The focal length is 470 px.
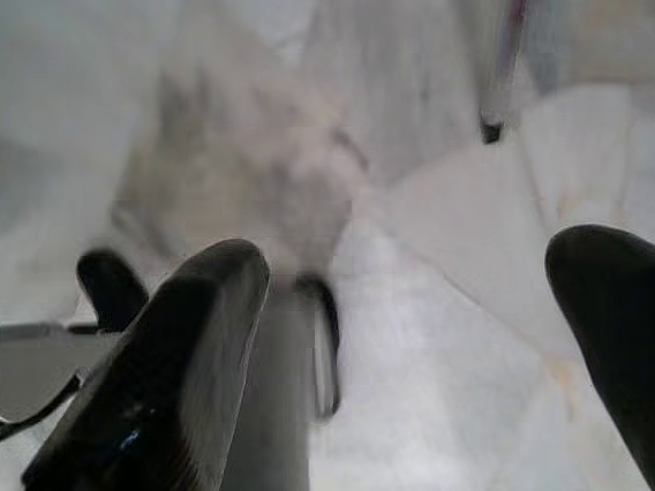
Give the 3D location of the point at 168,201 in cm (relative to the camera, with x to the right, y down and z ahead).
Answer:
(-21.7, -6.0, 64.1)

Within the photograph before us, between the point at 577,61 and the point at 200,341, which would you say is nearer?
the point at 200,341

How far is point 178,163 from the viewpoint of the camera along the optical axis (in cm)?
63.9

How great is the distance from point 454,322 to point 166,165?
1.464ft

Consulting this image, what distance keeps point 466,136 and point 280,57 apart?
0.271m

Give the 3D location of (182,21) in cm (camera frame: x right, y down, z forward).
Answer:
(-19.6, -30.4, 63.5)

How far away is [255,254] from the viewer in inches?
4.03

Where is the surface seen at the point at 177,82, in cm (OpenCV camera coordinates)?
(-20.4, -22.2, 63.7)

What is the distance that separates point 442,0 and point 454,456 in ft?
2.024

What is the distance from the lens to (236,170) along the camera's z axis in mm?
635

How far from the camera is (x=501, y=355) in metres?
0.625

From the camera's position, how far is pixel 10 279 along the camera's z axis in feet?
2.161

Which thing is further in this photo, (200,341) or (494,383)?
(494,383)

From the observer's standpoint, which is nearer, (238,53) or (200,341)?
(200,341)

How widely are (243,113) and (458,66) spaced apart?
11.54 inches

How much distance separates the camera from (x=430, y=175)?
0.622 metres

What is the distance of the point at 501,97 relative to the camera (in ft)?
2.011

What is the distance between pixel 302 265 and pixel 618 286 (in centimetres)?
56.0

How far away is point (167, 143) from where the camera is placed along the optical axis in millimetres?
639

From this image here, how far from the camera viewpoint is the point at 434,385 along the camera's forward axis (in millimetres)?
631

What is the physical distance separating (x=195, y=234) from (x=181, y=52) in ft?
0.814
